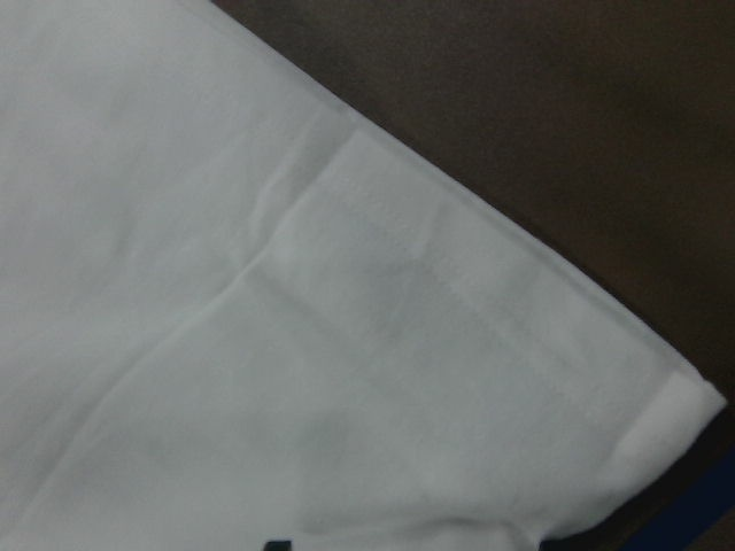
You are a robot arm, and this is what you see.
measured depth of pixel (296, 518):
16 centimetres
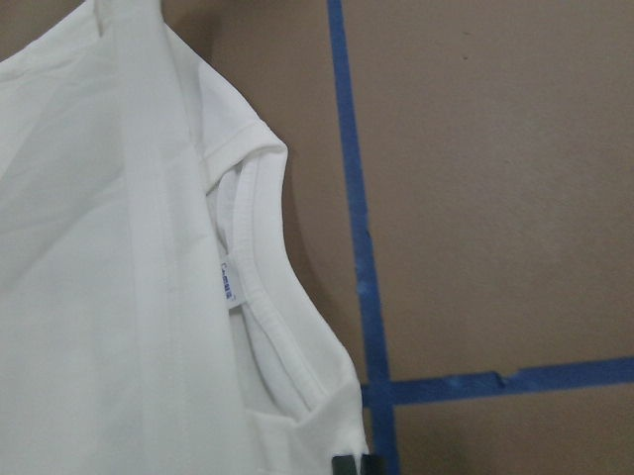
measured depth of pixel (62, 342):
25 centimetres
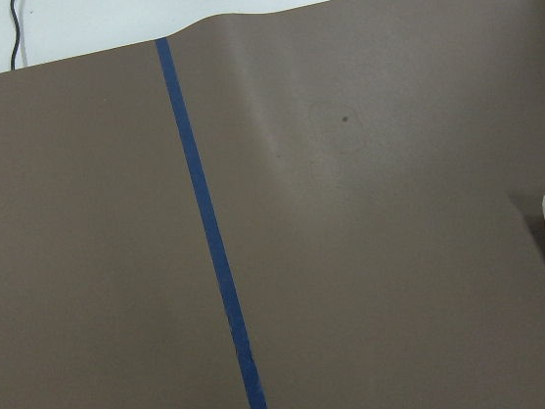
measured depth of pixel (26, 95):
36 centimetres
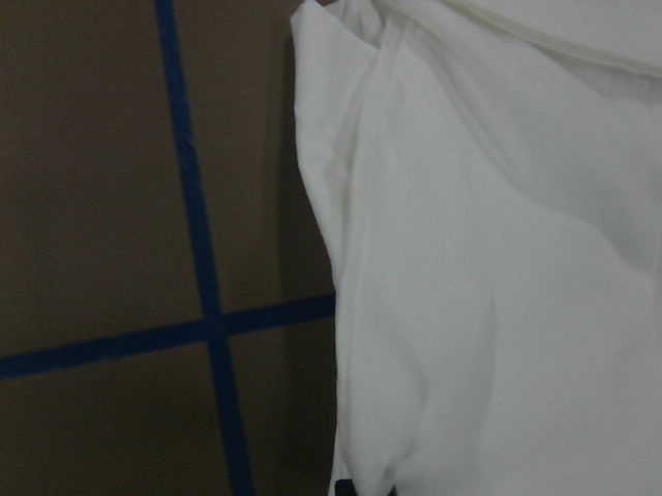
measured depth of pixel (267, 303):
21 centimetres
